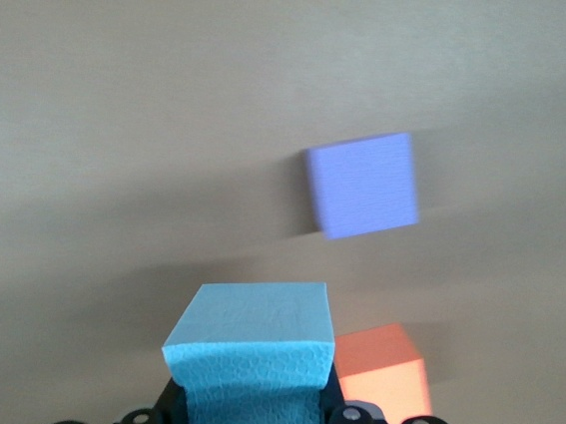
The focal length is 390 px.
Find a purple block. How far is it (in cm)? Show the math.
Position in the image: (362, 185)
Edges: (356, 141), (372, 231)
Span in the image = √((372 - 356)² + (231 - 141)²) = 91 px
True span ≈ 6.0 cm
Distance from the camera = focal length · true span / span in the image = 390 · 6.0 / 91 = 25.7 cm
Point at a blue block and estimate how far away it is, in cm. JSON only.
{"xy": [250, 350], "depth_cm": 12.8}
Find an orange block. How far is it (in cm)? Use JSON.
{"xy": [383, 375], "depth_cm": 29.3}
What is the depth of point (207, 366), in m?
0.130
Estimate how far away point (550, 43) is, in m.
0.282
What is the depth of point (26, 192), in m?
0.302
